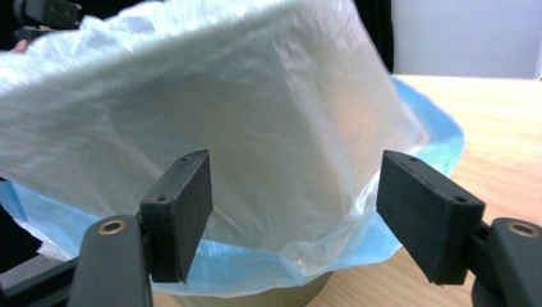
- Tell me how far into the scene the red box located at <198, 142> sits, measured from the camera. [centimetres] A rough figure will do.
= Not in view.
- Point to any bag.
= <243, 109>
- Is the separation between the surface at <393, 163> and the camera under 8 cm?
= No.
